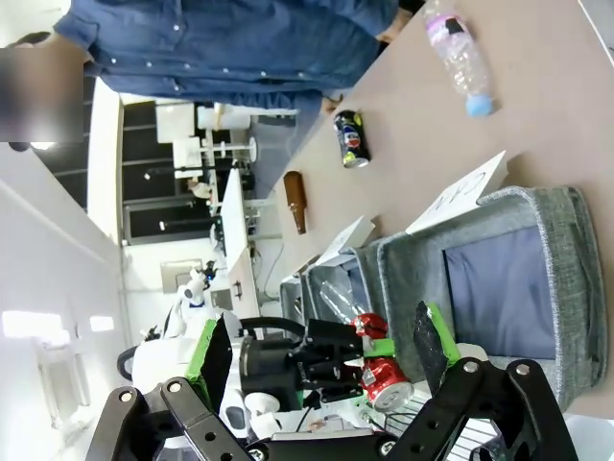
farther of the spot at 197,200 and the spot at 481,360: spot at 197,200
more distant: the spot at 297,66 or the spot at 17,275: spot at 17,275
the spot at 143,234 depth estimate (metres): 5.65
estimated depth of the spot at 304,180 (metres): 1.04
the spot at 50,176 depth estimate (metres): 2.88
distance the spot at 297,66 to the spot at 143,234 (metres): 5.70
the spot at 17,275 distance from the spot at 50,176 (metres): 1.31
